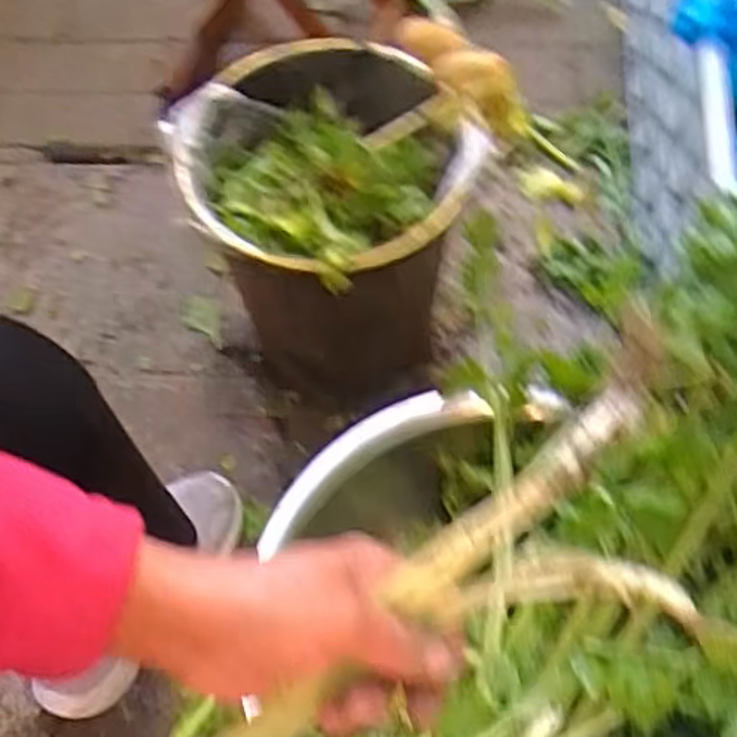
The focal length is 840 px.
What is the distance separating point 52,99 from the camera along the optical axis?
1.114 m

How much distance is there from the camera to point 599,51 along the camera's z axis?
117.9cm

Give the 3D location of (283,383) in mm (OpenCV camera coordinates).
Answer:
(-90, 18, 898)

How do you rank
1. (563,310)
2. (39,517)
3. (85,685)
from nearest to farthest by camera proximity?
(39,517)
(85,685)
(563,310)

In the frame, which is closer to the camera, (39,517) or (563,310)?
(39,517)

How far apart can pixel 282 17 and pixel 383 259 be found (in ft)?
1.978

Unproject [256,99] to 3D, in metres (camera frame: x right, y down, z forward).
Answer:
(-0.100, -0.238, 0.782)

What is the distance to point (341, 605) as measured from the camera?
0.329 m

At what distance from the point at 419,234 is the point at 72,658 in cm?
44.7

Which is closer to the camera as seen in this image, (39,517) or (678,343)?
(39,517)

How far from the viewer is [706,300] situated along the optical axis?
2.087 feet

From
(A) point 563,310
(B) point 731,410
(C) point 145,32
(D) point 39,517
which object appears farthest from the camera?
(C) point 145,32

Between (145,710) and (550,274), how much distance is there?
2.046ft

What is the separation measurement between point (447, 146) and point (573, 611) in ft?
1.331

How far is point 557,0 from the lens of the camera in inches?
44.68

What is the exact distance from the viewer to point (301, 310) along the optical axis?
2.541ft

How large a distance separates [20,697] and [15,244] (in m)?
0.520

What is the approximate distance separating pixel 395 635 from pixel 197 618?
0.265ft

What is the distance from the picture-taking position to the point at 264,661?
1.064 ft

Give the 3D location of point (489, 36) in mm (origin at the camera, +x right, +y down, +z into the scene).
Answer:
(163, -443, 1186)

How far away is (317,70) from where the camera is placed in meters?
0.833

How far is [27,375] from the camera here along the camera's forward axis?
434 millimetres
